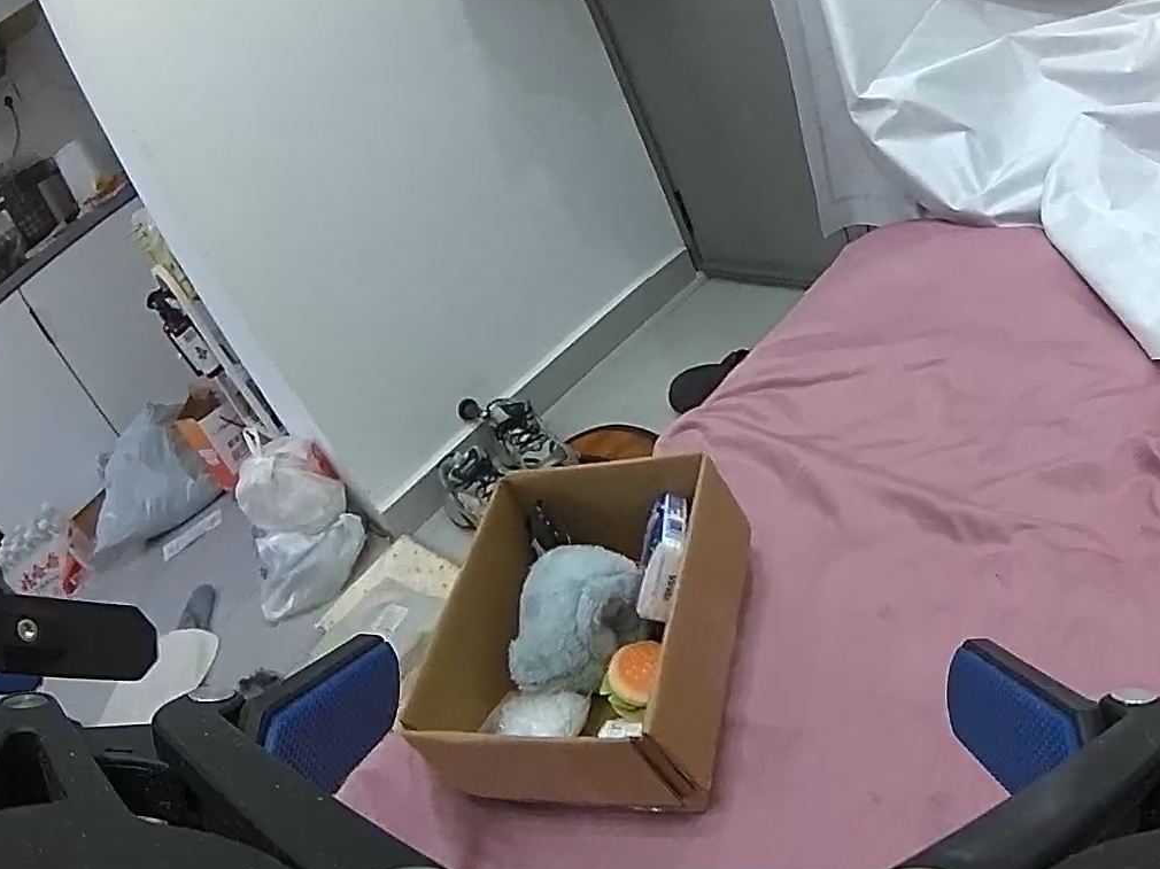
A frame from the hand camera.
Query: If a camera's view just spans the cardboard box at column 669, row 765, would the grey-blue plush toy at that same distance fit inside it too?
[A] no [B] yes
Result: [B]
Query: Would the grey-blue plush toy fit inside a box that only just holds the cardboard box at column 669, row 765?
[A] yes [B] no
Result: [A]
